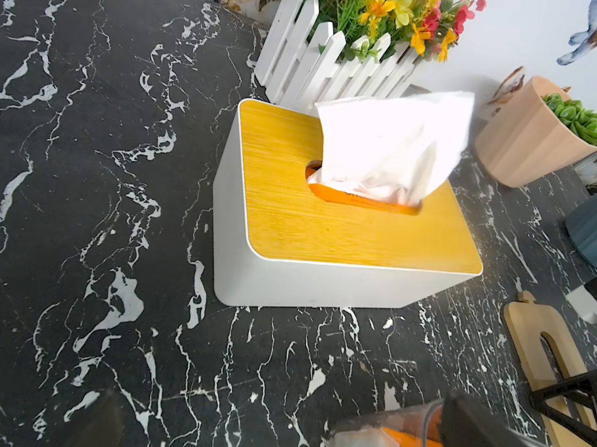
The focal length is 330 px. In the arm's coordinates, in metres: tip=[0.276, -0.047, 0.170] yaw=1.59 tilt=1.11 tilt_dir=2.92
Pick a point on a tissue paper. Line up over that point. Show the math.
Tissue paper: pixel (394, 142)
Spot straight below the gripper: (182, 438)
Offset right in the picture ≈ 0.098 m
Offset up in the picture ≈ 0.166 m
Picture right, in the arm's axes = (cos(yaw), sin(yaw)) = (cos(1.59), sin(1.59)) = (-0.019, 1.000)
Picture up, in the arm's axes = (-sin(yaw), cos(yaw)) = (-1.000, -0.019)
Move = offset right × picture right + offset up × picture up = 0.098 × (-0.019, 1.000) + 0.166 × (-1.000, -0.019) = (-0.168, 0.095) m
New position = tip + move = (0.276, -0.047) + (-0.168, 0.095) = (0.108, 0.048) m
Distance to move = √((-0.168)² + 0.095²) = 0.193 m
Lined up already (within 0.02 m)? 0.193 ≥ 0.02, so no
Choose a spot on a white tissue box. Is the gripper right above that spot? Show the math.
White tissue box: pixel (301, 250)
Spot straight below the gripper: (182, 438)
Offset right in the picture ≈ 0.041 m
Offset up in the picture ≈ 0.091 m
Picture right, in the arm's axes = (cos(yaw), sin(yaw)) = (cos(1.59), sin(1.59)) = (-0.019, 1.000)
Picture up, in the arm's axes = (-sin(yaw), cos(yaw)) = (-1.000, -0.019)
Move = offset right × picture right + offset up × picture up = 0.041 × (-0.019, 1.000) + 0.091 × (-1.000, -0.019) = (-0.092, 0.039) m
New position = tip + move = (0.276, -0.047) + (-0.092, 0.039) = (0.184, -0.008) m
Distance to move = √((-0.092)² + 0.039²) = 0.100 m
Lined up (within 0.02 m)? 0.100 ≥ 0.02, so no
